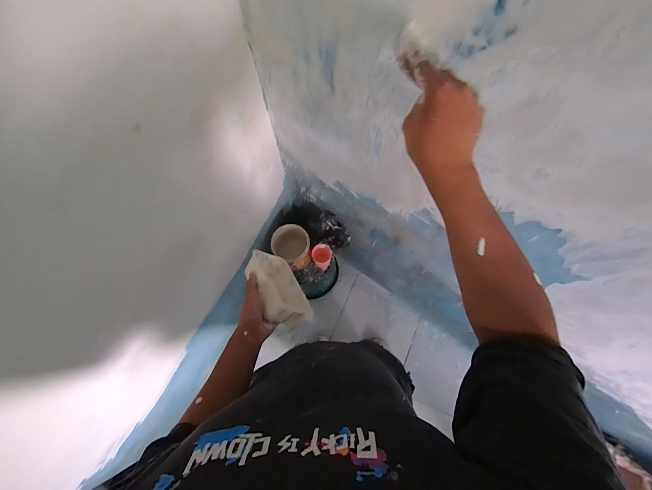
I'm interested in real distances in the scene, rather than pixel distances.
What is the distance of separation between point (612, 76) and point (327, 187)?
0.76 m

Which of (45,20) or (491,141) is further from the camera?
(491,141)

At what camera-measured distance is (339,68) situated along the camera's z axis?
1.746 ft

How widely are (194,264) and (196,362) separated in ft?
1.32

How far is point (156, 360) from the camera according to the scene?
77.3 centimetres

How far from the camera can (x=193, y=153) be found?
0.63 meters

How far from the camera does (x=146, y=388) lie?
77.5cm

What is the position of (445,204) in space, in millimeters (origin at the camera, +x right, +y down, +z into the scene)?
(139, -47, 332)

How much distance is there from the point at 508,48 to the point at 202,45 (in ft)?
1.64

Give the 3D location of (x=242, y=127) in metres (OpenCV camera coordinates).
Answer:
(-0.213, -0.301, 0.736)

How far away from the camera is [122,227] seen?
554 millimetres

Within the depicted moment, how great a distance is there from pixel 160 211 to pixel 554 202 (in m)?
0.74

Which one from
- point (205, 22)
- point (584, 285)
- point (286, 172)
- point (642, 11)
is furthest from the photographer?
point (286, 172)

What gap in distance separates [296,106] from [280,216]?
24.03 inches

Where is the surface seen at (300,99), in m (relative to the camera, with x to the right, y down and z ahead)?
(-0.062, -0.352, 0.695)

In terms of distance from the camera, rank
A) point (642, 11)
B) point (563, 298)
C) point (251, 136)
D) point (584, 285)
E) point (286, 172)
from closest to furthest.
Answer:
1. point (642, 11)
2. point (584, 285)
3. point (563, 298)
4. point (251, 136)
5. point (286, 172)

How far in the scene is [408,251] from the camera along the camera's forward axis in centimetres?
100.1

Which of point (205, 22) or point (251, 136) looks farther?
point (251, 136)

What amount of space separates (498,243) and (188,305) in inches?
31.27

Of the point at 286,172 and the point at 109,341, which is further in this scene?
the point at 286,172

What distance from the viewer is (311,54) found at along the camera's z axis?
54.8 cm

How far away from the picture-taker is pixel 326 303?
1.57 m

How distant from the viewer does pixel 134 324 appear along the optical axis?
25.74 inches
